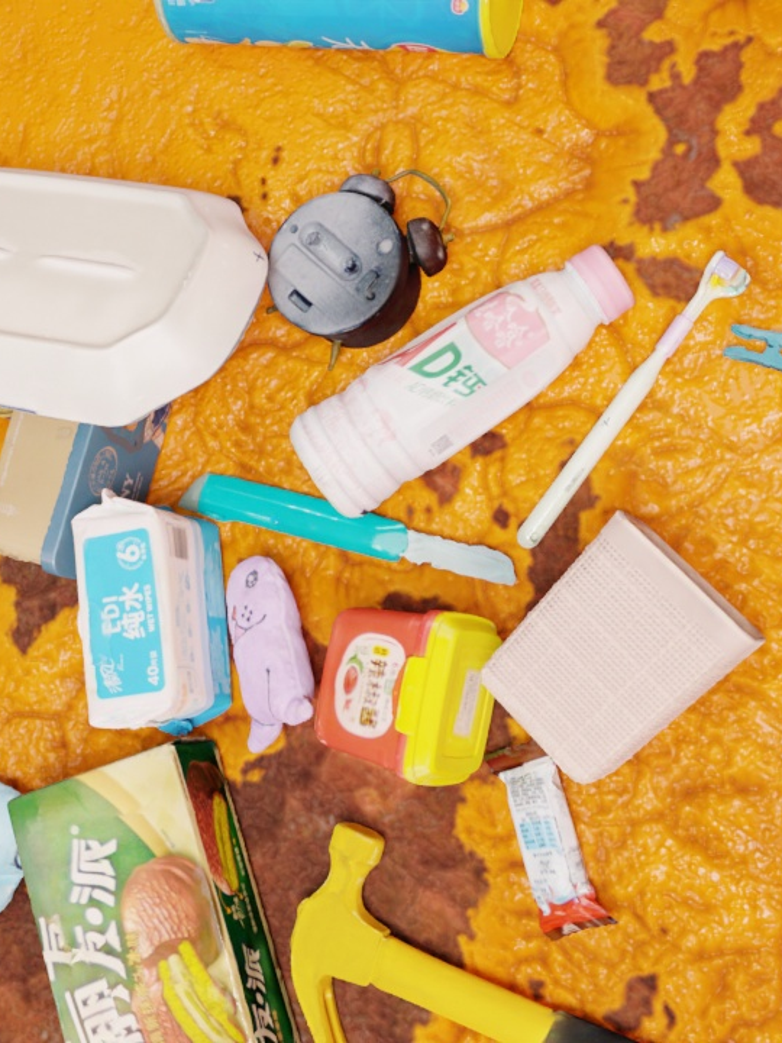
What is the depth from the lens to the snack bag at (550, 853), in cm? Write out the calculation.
Edges: (510, 746), (579, 929)
Physical span across the view ≈ 10.4 cm
Span in the image = √((579 - 510)² + (929 - 746)²) = 196 px
Focal length ≈ 1330 px
Depth = focal length × physical span / span in the image = 1330 × 10.4 / 196 = 70.6 cm
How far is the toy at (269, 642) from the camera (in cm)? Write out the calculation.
Edges: (249, 556), (280, 733)
Physical span across the view ≈ 10.2 cm
Span in the image = √((280 - 249)² + (733 - 556)²) = 180 px
Depth = focal length × physical span / span in the image = 1330 × 10.2 / 180 = 75.4 cm
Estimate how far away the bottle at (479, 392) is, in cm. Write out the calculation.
Edges: (310, 479), (620, 273)
Physical span across the view ≈ 20.5 cm
Span in the image = √((620 - 310)² + (479 - 273)²) = 372 px
Depth = focal length × physical span / span in the image = 1330 × 20.5 / 372 = 73.3 cm
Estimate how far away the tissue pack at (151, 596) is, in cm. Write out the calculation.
Edges: (113, 490), (128, 729)
Physical span across the view ≈ 13.7 cm
Span in the image = √((128 - 113)² + (729 - 490)²) = 239 px
Depth = focal length × physical span / span in the image = 1330 × 13.7 / 239 = 76.2 cm
